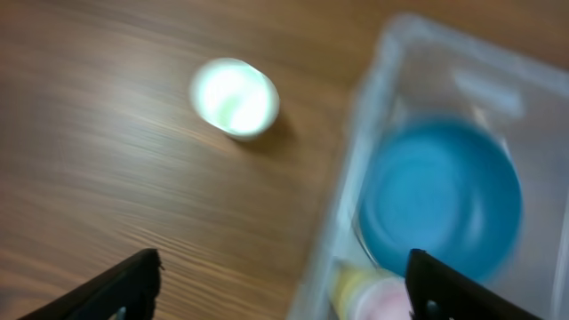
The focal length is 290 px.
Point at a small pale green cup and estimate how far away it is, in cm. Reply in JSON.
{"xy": [233, 98], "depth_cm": 30.6}
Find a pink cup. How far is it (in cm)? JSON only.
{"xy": [382, 298], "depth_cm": 24.2}
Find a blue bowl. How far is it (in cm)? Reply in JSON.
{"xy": [441, 200], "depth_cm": 37.5}
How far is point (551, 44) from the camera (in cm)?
45.5
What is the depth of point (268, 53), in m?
0.402
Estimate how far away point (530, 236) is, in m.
0.408
